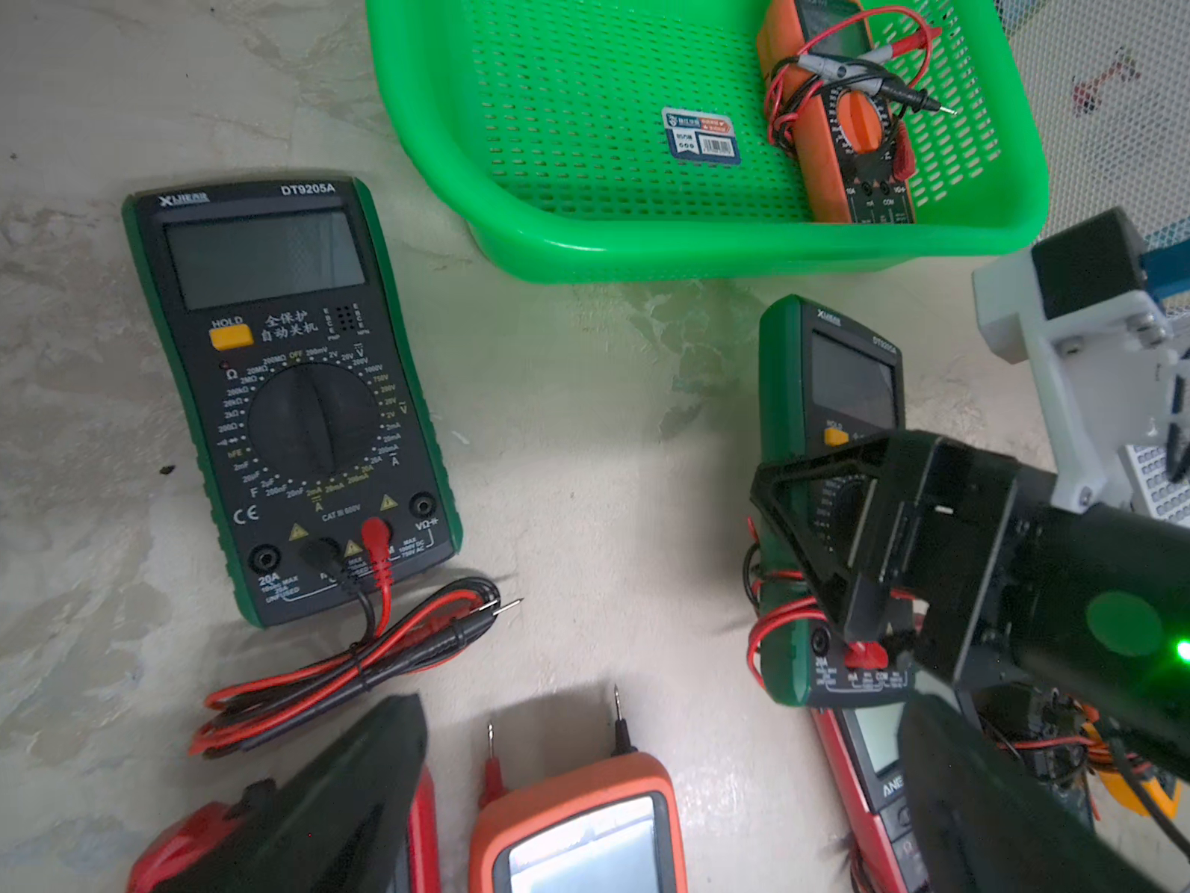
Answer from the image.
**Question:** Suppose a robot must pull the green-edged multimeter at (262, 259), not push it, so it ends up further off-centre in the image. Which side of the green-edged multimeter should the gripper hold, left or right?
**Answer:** left

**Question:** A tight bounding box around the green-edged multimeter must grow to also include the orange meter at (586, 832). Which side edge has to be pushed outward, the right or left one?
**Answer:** right

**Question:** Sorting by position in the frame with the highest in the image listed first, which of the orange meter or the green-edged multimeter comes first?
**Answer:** the green-edged multimeter

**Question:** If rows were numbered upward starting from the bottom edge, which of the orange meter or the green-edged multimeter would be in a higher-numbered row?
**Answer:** the green-edged multimeter

